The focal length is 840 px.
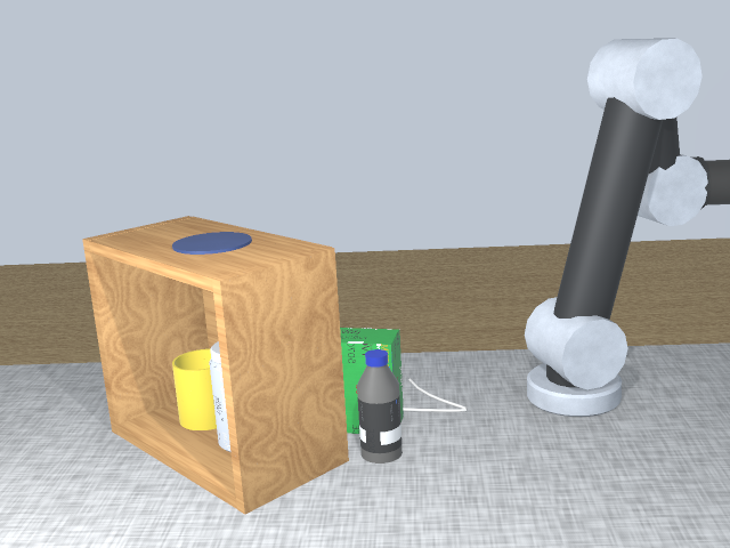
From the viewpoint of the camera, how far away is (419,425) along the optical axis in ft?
4.025

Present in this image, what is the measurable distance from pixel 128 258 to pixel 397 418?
1.348ft

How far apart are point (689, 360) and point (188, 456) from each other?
2.723 feet

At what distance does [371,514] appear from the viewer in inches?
39.75

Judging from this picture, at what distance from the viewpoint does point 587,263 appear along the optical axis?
1200 mm

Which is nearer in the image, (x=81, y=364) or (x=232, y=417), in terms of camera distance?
(x=232, y=417)

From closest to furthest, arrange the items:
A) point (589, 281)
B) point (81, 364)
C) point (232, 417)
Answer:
point (232, 417)
point (589, 281)
point (81, 364)

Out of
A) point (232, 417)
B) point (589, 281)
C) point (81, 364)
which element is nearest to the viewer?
point (232, 417)

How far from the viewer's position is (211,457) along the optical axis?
1135 millimetres

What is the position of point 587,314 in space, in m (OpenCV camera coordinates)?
(0.323, 0.059, 1.210)

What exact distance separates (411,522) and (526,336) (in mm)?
412

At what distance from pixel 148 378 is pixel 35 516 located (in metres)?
0.279

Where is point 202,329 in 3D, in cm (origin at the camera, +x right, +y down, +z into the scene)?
(-25.6, 8.7, 132.5)

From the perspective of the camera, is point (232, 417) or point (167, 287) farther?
point (167, 287)

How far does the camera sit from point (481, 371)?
1402 mm

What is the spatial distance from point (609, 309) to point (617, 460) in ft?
0.758

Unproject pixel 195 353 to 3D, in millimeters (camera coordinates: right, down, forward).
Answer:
(-254, 119, 1262)

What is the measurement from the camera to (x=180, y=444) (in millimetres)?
1176

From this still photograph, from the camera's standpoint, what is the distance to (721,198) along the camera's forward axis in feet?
4.218

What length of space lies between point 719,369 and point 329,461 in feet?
2.219

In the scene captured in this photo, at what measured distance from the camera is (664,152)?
1.220 m

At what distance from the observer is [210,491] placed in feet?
3.538

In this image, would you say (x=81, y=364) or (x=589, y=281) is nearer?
(x=589, y=281)
